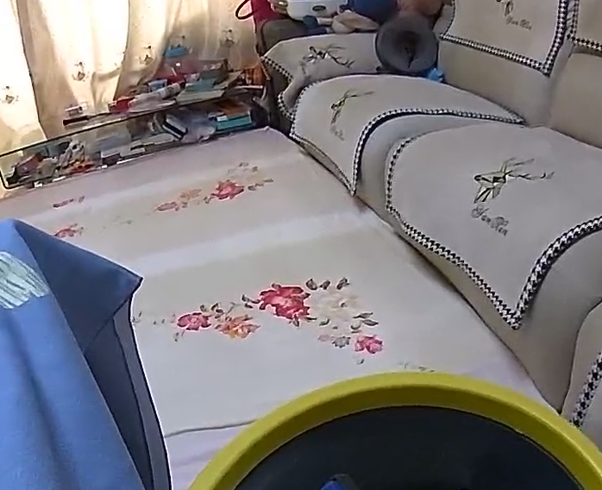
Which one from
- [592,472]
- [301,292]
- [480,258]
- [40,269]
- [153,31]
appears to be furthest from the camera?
[153,31]

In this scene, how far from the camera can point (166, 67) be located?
260.3 cm

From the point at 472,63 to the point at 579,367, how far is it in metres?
1.33

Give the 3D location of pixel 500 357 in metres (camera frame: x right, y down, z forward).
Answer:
(0.408, 0.200, 0.993)

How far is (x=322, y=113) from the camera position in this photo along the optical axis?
1.76m

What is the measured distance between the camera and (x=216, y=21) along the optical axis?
2.63 m

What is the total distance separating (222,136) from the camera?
241.8 cm

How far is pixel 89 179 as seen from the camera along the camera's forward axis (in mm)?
2203

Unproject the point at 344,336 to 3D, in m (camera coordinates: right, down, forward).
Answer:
(0.094, 0.186, 1.101)

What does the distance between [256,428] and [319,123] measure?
1.59 meters

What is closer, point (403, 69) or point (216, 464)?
point (216, 464)

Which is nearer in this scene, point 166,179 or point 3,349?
point 3,349

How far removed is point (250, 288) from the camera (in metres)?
1.29

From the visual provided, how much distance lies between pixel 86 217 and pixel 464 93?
1409mm

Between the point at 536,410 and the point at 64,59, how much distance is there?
2787mm

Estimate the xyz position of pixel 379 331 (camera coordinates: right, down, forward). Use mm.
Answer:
(168, 175, 1103)

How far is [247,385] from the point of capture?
993mm

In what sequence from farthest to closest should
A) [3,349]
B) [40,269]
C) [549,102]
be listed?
[549,102] → [40,269] → [3,349]

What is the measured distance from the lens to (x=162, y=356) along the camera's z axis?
3.552 feet

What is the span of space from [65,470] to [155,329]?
986 millimetres

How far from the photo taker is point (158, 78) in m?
2.57

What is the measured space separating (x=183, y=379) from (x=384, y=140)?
83.0cm

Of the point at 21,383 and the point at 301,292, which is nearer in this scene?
the point at 21,383
